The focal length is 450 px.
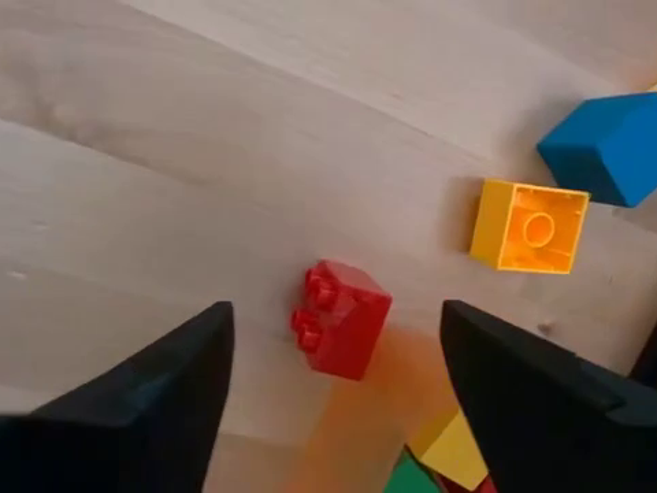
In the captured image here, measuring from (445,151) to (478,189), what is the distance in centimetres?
2.2

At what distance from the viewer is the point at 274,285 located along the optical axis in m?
0.173

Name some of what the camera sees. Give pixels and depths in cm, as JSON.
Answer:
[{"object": "yellow block", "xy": [530, 225], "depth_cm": 17.0}, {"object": "small red block", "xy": [338, 318], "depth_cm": 15.0}, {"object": "blue block", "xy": [613, 144], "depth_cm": 15.8}]

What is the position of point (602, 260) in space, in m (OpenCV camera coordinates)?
(0.124, 0.007, 0.206)

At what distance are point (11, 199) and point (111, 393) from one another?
121 millimetres

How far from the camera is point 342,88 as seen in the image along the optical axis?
6.37 inches

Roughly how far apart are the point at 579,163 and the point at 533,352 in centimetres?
12.1

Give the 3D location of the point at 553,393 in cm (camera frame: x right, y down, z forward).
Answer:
(3.2, 2.1, 6.5)

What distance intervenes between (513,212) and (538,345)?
0.101 m

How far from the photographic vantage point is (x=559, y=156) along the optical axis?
0.579 ft

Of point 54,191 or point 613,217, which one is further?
point 613,217

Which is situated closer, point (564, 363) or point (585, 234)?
point (564, 363)

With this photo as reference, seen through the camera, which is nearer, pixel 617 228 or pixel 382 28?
pixel 382 28

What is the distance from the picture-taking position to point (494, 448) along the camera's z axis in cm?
8.2

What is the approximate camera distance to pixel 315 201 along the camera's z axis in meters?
0.169

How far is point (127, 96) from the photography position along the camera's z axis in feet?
0.479

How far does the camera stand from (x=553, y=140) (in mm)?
178

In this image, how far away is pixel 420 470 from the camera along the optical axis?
177mm
